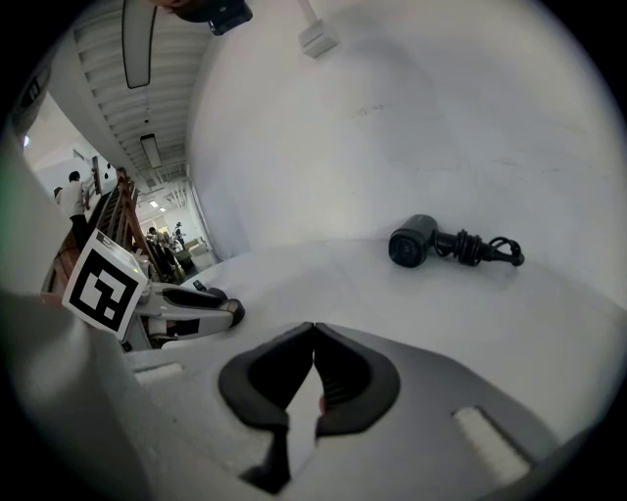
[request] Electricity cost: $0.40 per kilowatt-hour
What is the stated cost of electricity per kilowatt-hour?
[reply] The stated cost of electricity is $0.40 per kilowatt-hour.
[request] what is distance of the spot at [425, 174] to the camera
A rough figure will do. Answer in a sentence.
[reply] The range from the camera to the spot at [425, 174] is 236 millimetres.
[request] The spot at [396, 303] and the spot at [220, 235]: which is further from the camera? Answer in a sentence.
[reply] When the spot at [396, 303] and the spot at [220, 235] are compared by camera distance, the farther is the spot at [220, 235].
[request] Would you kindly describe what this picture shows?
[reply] A fisheye view shows a gripper with black fingers in front of a white surface, on which a black hair dryer with a bundled cord rests, while a marker tag and people in the background are visible at the left.
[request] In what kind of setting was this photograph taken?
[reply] The photograph was taken indoors, in a room with white walls and ceiling lights.
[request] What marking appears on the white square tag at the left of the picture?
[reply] A black-and-white fiducial marker pattern
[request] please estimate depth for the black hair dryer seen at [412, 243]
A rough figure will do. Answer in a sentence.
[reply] Along the camera's viewing axis, the black hair dryer seen at [412, 243] is 211 millimetres out.
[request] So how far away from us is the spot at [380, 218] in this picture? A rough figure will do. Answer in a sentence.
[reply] The picture puts the spot at [380, 218] at a depth of 346 millimetres.
